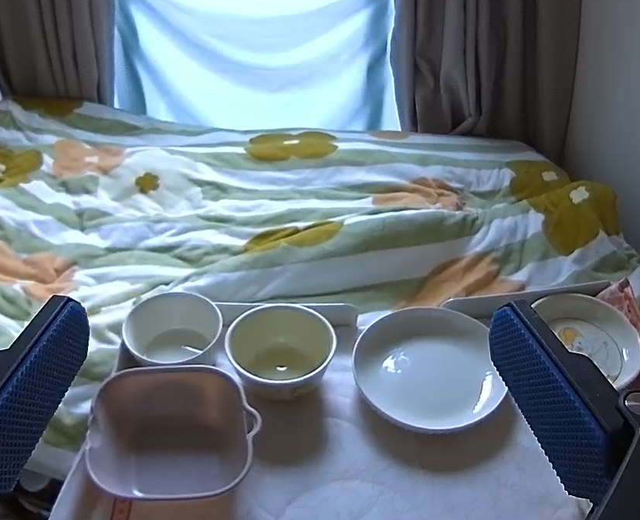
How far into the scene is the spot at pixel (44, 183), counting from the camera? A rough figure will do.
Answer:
110 cm
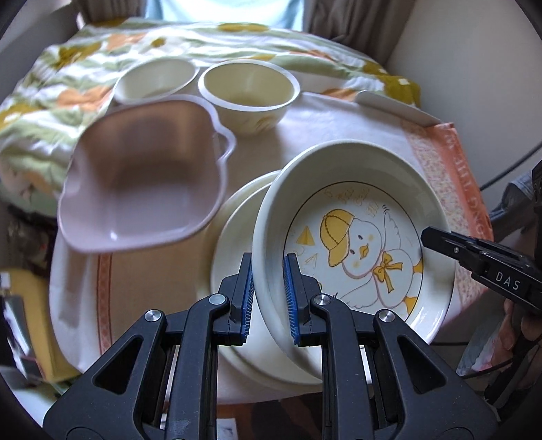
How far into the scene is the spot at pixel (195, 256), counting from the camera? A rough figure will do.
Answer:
18 cm
